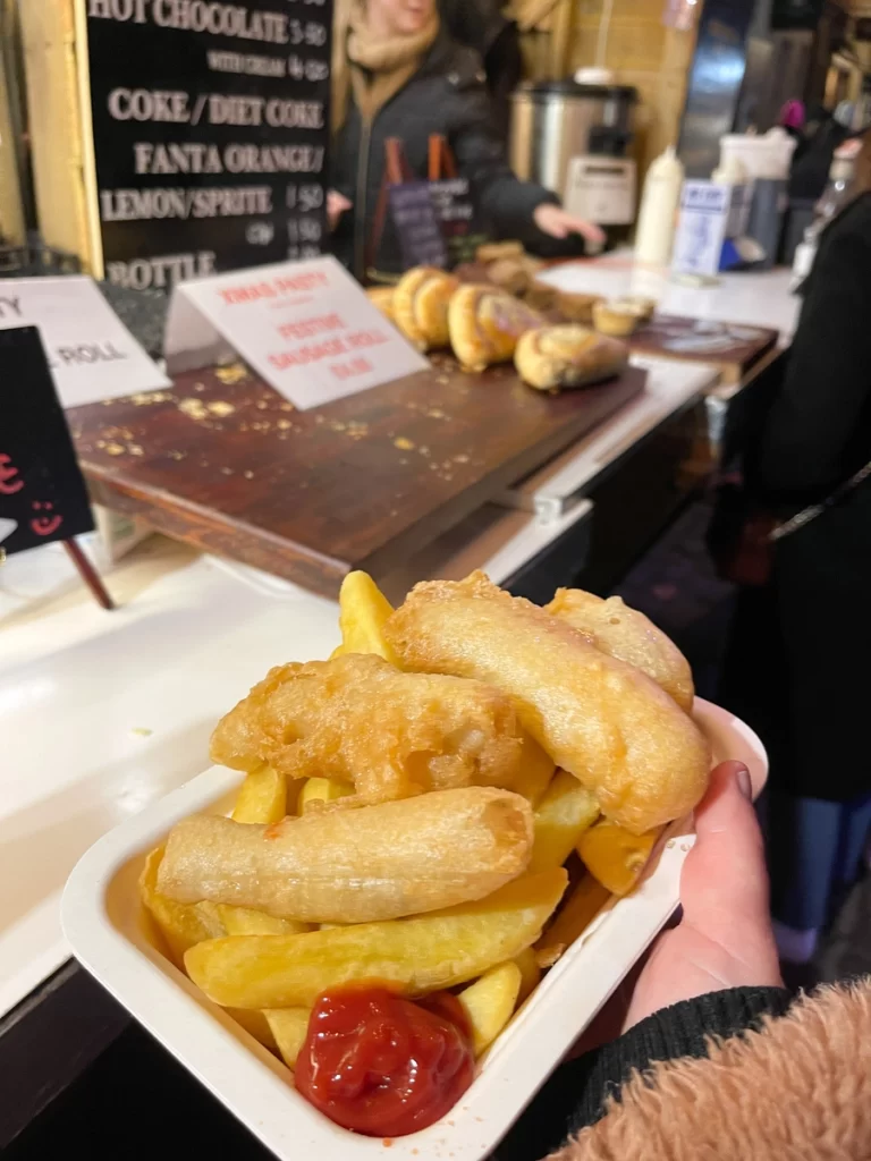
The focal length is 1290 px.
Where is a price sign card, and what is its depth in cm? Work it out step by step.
Location: (289, 331)
Edge pixels: (171, 310), (426, 361)
Apparent size = sqrt((426 - 171)^2 + (361 - 310)^2) = 260 px
Real size: about 22.0 cm
Depth = focal length * real size / apparent size = 1290 * 22.0 / 260 = 109.2 cm
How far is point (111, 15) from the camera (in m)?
1.050
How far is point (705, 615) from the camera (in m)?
1.591
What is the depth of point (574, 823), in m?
0.678
